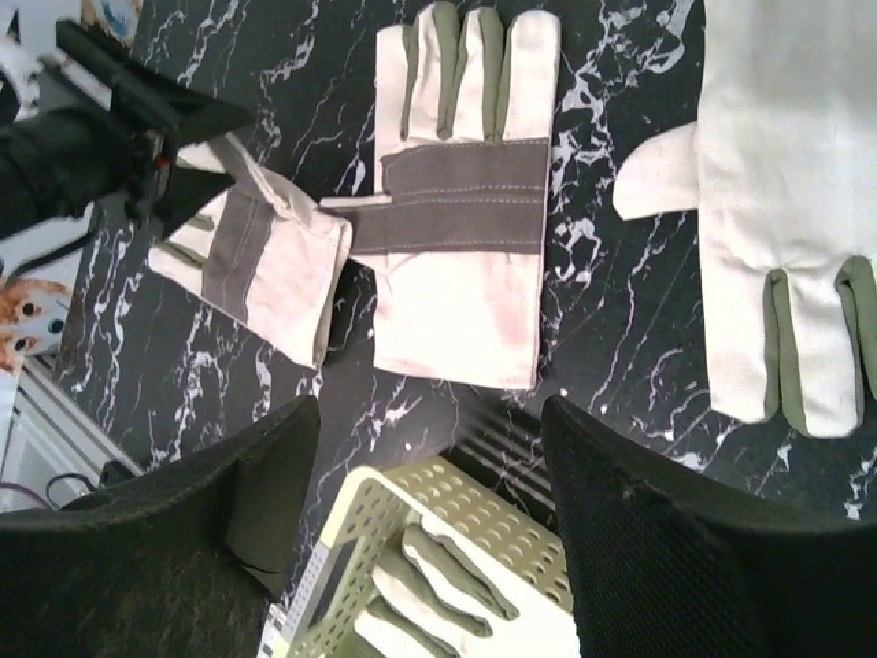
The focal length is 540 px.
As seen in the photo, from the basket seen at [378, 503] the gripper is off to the right.
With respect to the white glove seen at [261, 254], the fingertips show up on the right side of the frame.
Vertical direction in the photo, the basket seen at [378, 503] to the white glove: up.
